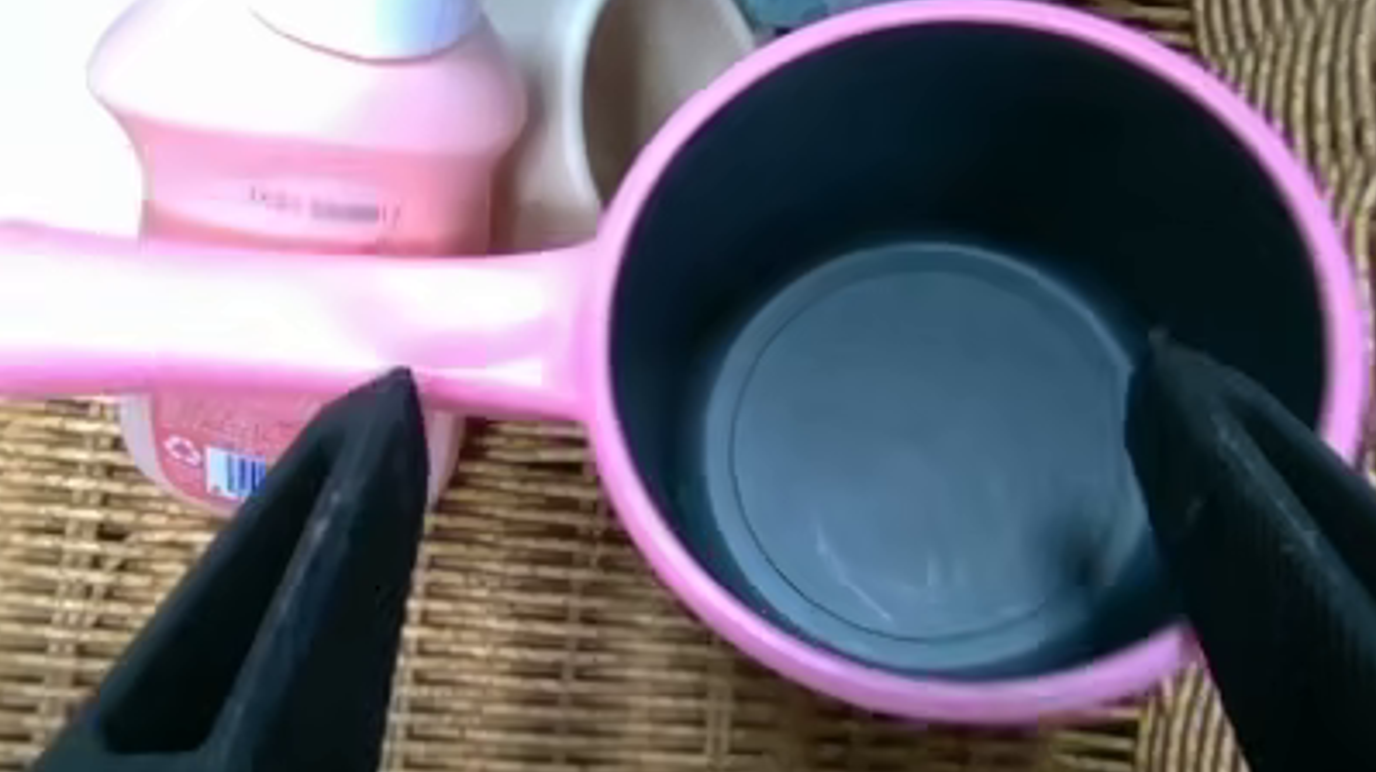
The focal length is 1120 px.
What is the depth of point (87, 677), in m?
0.20
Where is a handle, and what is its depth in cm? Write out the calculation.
Location: (98, 315)
Endpoints: (274, 391), (279, 253)
Span in the image = sqrt((279 - 274)^2 + (391 - 253)^2) = 138 px
Physical span: about 1.6 cm
Depth = focal length * physical span / span in the image = 1120 * 1.6 / 138 = 13.0 cm
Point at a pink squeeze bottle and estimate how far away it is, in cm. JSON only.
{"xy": [305, 77], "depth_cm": 13.1}
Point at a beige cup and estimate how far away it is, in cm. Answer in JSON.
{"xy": [625, 32], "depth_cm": 16.5}
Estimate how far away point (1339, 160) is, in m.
0.20
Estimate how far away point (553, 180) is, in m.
0.15
